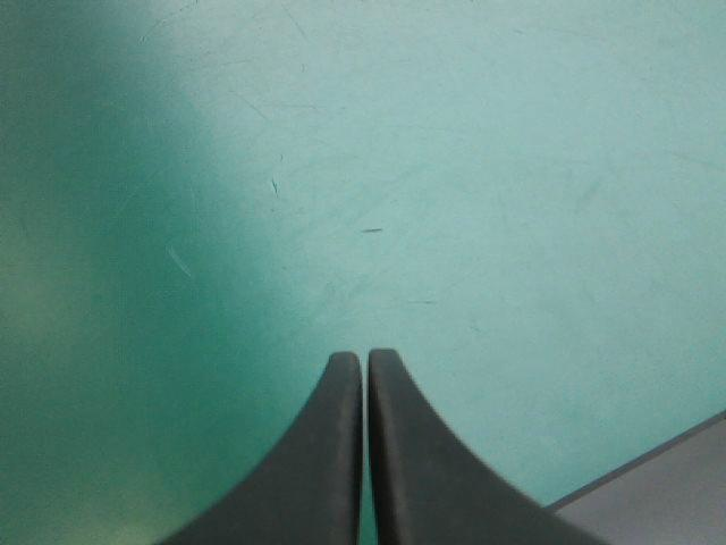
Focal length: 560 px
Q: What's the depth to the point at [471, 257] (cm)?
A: The depth is 24.0 centimeters.
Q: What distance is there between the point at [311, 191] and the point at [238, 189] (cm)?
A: Just about 3.3 centimeters.
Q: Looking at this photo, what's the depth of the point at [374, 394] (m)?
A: The camera is 0.096 meters from the point at [374, 394].
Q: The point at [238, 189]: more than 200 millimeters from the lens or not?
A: yes
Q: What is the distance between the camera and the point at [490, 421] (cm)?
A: The point at [490, 421] sits about 21.4 centimeters away.
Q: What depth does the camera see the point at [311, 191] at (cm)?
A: I'd estimate 25.5 centimeters.
